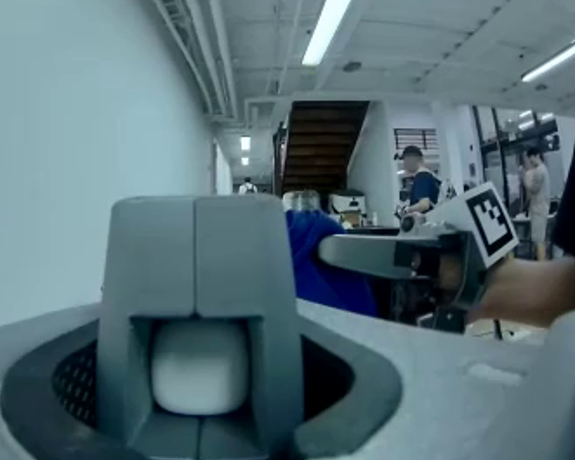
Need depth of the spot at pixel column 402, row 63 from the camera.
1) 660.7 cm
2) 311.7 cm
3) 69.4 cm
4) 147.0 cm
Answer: 2
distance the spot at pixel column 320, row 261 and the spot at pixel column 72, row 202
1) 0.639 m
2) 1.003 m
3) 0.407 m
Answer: 2
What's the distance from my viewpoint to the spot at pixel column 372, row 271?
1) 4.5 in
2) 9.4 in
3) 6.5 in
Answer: 2
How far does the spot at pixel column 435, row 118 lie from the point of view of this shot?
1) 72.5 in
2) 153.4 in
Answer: 2
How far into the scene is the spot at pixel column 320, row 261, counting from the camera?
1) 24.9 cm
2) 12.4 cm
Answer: 1
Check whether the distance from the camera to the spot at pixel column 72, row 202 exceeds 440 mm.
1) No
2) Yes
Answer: 2
